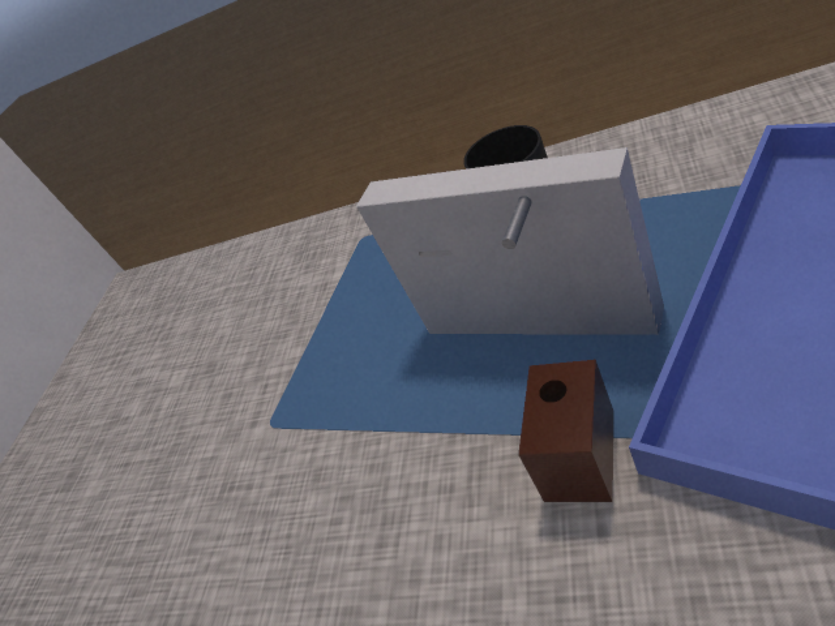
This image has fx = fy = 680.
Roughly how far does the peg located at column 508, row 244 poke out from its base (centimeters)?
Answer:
3.9 cm
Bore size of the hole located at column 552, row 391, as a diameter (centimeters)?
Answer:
1.7 cm
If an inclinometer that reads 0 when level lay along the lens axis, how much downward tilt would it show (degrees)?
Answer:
39°
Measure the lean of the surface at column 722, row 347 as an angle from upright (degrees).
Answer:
90°
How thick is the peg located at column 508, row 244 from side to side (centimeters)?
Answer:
0.8 cm
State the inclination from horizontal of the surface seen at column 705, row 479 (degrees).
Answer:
90°
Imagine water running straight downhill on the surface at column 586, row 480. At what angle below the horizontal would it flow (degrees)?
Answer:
90°
